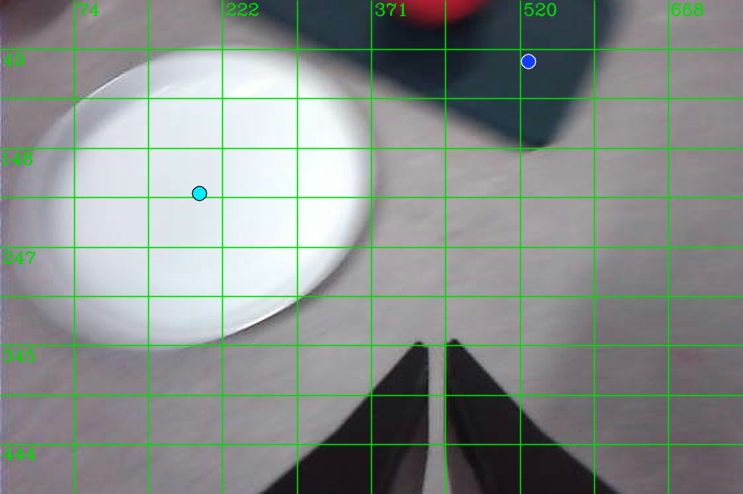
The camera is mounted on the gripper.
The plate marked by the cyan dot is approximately 219 mm in width.
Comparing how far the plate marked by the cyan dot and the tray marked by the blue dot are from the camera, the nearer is the plate.
